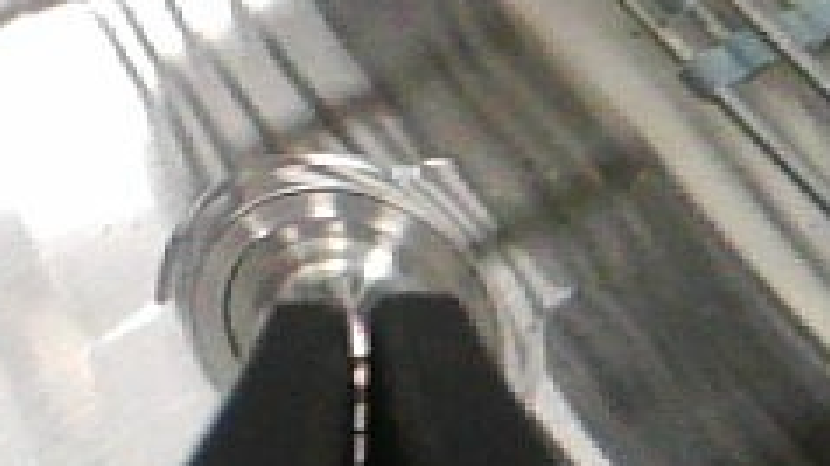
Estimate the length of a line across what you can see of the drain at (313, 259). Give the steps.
Real size ≈ 12.6 cm
Endpoints: (161, 287), (485, 229)
Apparent size = √((485 − 161)² + (287 − 229)²) = 329 px
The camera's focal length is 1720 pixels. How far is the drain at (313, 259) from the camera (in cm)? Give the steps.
Depth = focal length × real size ÷ apparent size = 1720 × 12.6 ÷ 329 = 65.9 cm
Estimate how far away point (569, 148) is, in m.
0.679
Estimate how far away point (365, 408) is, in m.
0.100
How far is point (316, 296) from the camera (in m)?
0.614
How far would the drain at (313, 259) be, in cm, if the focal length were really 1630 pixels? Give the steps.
Depth = focal length × real size ÷ apparent size = 1630 × 12.6 ÷ 329 = 62.4 cm
